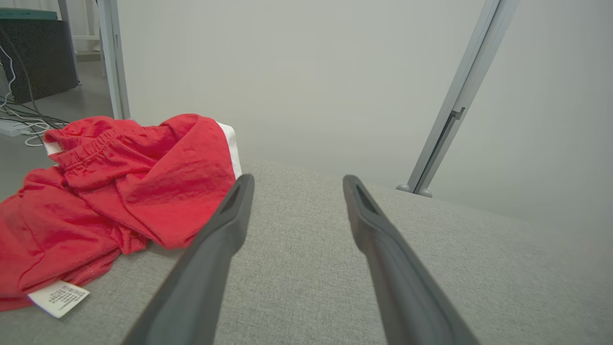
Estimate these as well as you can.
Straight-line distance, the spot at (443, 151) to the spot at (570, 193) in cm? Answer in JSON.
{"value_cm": 40.1}
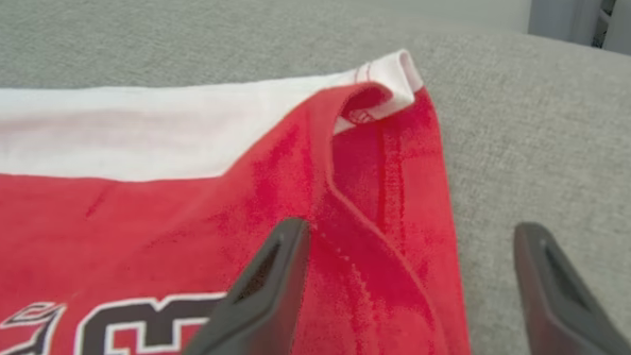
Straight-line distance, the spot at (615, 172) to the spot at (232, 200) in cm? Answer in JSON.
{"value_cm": 10.3}
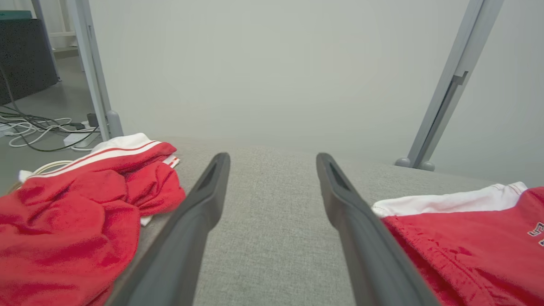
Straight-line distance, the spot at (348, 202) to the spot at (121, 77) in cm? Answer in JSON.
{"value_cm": 83.9}
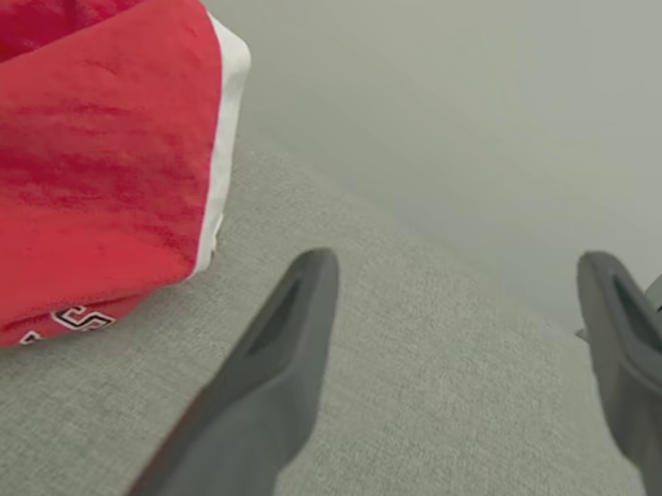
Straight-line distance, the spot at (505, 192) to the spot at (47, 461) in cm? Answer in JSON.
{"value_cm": 57.1}
